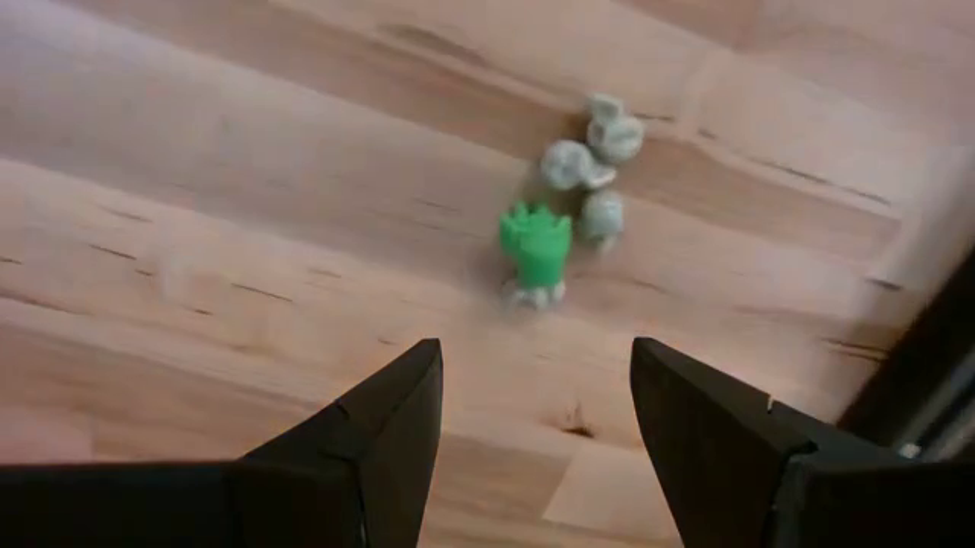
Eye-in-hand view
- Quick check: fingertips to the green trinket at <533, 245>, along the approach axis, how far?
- 1.9 cm more.
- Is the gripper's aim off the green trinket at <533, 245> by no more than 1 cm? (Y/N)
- N
